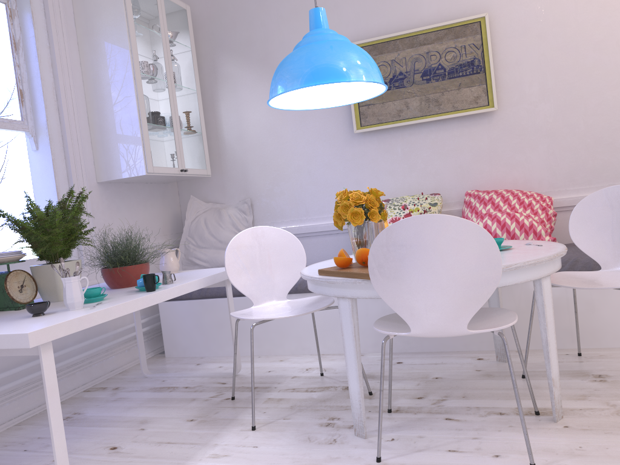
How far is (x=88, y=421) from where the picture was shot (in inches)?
103

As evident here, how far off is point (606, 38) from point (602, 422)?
8.06 feet

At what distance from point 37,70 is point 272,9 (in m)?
1.72

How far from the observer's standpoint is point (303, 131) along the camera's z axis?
4019 millimetres

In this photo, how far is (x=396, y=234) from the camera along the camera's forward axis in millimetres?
1763

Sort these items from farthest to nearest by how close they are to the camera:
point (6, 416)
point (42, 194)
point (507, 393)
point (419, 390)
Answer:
point (42, 194) > point (6, 416) > point (419, 390) > point (507, 393)

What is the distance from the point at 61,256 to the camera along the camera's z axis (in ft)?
8.02

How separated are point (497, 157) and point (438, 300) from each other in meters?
2.15

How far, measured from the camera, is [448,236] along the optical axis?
1706 millimetres

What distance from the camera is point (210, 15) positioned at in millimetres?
4187

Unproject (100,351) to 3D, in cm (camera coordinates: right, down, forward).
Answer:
(-133, 75, 340)

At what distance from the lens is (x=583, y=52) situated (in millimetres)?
3376

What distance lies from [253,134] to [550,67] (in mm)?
2122

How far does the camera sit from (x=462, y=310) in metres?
1.74

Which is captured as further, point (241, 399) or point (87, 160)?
point (87, 160)

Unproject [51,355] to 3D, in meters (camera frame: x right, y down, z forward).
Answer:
(-0.88, 0.42, 1.82)

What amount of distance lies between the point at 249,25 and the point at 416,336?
309 cm

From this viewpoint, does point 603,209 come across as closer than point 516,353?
Yes

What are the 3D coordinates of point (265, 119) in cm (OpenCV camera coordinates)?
(-34, -86, 411)

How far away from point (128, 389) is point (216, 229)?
4.70 ft

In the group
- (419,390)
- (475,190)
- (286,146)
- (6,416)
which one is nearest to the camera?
(419,390)

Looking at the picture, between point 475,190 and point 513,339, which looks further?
point 475,190

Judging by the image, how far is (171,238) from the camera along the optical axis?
4235 millimetres
